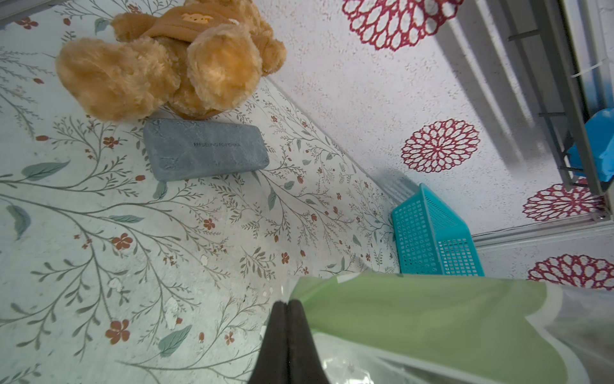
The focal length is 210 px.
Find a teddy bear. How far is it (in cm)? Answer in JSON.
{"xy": [190, 59], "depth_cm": 18.2}
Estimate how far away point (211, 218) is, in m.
0.288
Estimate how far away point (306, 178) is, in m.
0.438
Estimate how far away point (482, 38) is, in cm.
37.8
